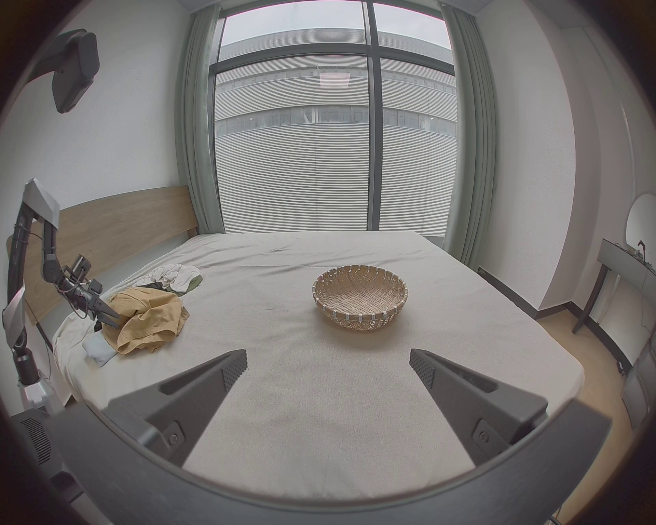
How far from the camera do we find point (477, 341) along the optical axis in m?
0.355

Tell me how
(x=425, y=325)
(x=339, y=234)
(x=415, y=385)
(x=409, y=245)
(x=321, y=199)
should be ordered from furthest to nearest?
(x=321, y=199), (x=339, y=234), (x=409, y=245), (x=425, y=325), (x=415, y=385)

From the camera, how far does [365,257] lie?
897 millimetres

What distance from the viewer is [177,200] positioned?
1.149 m

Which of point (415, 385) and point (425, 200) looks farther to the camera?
point (425, 200)

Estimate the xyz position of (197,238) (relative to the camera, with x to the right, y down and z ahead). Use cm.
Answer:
(-113.3, -21.5, 132.2)

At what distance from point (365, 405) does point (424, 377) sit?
27.1 centimetres

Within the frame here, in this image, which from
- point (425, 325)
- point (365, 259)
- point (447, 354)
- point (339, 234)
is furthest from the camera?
point (339, 234)

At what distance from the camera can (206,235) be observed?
4.546 feet

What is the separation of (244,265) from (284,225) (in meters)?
0.801

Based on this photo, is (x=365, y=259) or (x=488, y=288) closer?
(x=488, y=288)

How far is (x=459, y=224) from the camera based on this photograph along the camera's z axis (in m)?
1.293

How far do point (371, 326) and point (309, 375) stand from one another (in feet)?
0.598

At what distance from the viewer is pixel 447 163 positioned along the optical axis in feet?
3.981

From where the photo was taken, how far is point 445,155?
3.895 ft

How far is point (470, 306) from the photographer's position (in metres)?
0.490

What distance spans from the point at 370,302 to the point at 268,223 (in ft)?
4.209

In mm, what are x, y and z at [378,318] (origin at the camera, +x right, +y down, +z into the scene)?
(117, 129, 393)

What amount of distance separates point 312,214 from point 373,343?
1.303m

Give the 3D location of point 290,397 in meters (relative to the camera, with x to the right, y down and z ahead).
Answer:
(-0.070, 0.255, 0.283)

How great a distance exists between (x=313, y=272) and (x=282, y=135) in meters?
1.264

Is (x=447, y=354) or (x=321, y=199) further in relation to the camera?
(x=321, y=199)

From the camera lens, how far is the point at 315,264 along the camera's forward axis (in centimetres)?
82.1
